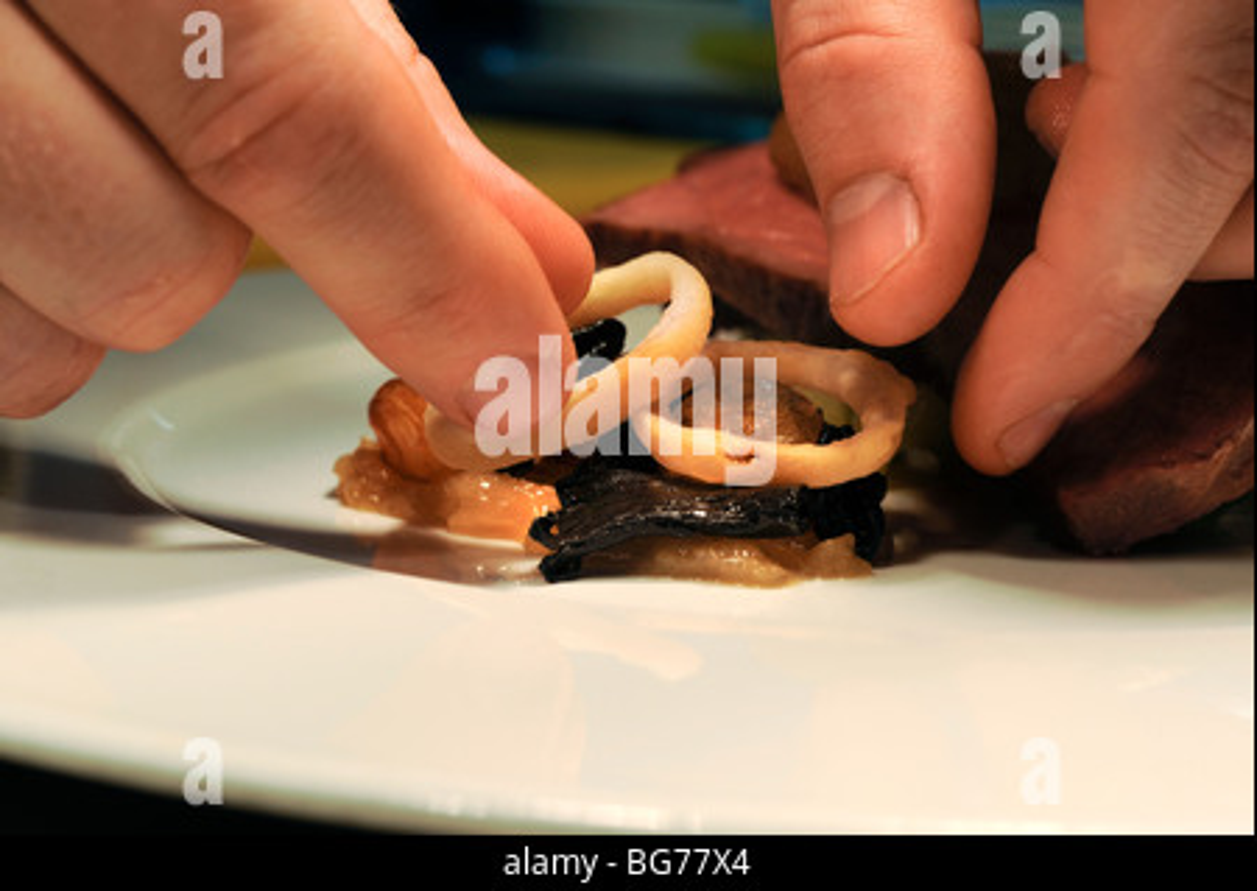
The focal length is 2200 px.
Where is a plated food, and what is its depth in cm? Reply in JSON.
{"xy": [660, 451], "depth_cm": 29.6}
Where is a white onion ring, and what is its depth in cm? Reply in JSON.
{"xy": [615, 378], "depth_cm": 29.6}
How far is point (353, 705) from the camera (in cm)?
23.8
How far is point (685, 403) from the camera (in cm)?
30.9
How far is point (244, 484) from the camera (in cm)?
33.9
